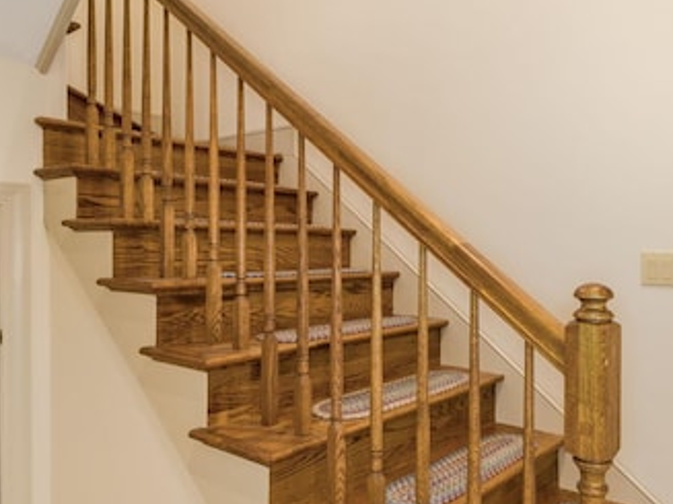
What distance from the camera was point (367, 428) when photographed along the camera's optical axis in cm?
158

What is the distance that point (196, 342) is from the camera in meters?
1.87

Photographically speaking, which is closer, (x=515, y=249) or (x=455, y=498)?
(x=455, y=498)

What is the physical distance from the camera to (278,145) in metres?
3.01

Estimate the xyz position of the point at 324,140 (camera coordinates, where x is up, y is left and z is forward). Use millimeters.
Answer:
(274, 20, 1489)

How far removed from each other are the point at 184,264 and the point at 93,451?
29.2 inches

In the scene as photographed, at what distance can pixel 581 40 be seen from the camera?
1.90 m

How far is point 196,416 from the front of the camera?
167cm

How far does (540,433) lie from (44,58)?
2.22 m

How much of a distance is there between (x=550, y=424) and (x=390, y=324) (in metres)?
0.68

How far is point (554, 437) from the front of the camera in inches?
76.6

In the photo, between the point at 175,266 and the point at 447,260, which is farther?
the point at 175,266

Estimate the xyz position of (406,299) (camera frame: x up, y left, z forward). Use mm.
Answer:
(-200, -308, 2473)

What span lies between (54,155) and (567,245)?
189 centimetres

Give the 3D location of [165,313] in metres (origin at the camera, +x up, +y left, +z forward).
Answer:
(-0.18, 0.48, 1.81)

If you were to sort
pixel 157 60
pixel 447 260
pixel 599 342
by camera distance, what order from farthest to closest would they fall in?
pixel 157 60 → pixel 447 260 → pixel 599 342

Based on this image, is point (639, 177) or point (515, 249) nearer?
point (639, 177)

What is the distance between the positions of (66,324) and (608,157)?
78.0 inches

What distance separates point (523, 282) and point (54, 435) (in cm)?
183

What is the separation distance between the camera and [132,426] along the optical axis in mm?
1942

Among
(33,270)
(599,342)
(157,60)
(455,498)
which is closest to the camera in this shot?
(599,342)

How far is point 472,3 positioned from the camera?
2.21 meters

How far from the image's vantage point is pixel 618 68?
1809mm
